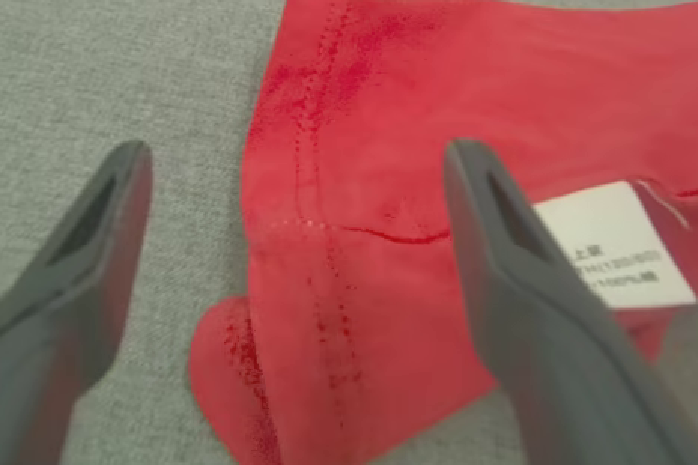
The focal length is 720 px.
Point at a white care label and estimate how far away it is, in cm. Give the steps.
Pixel: (597, 223)
Opposite edges: (581, 192), (645, 307)
Size in pixels = √((645 - 581)² + (307 - 192)²) = 132 px
Actual size ≈ 2.7 cm
Depth = focal length × actual size / size in pixels = 720 × 2.7 / 132 = 14.7 cm
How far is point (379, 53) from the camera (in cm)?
21.3
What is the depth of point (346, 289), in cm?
15.8
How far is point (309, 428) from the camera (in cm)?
14.2
